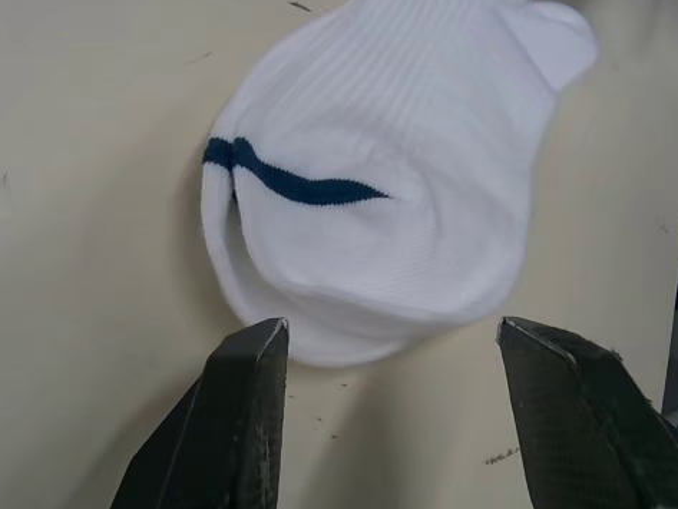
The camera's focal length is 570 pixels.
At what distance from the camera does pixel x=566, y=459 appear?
Roughly 7.0 centimeters
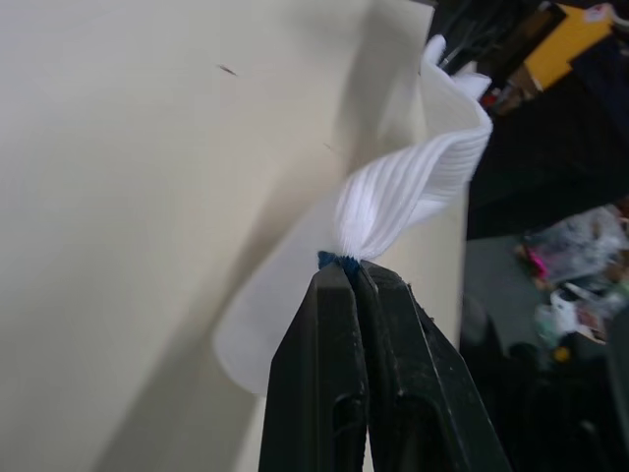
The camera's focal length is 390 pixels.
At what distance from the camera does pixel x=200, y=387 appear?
Roughly 10.5 centimeters
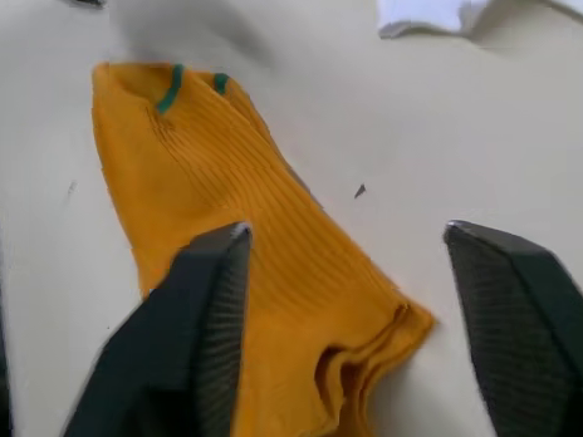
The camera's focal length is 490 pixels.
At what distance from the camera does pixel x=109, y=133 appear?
Roughly 23.8 centimeters
